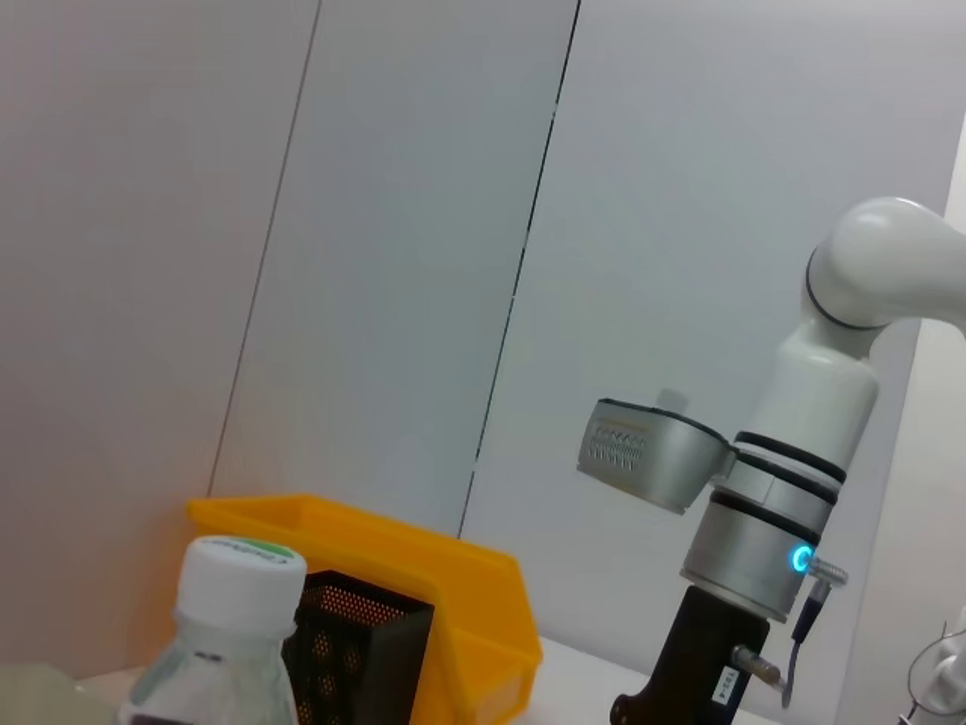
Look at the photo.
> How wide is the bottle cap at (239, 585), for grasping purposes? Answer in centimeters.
3.1 centimeters
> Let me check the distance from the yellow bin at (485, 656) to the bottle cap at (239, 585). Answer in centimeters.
44.7 centimeters
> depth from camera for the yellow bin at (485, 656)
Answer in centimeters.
65.1 centimeters
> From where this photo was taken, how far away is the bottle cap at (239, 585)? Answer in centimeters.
23.5 centimeters
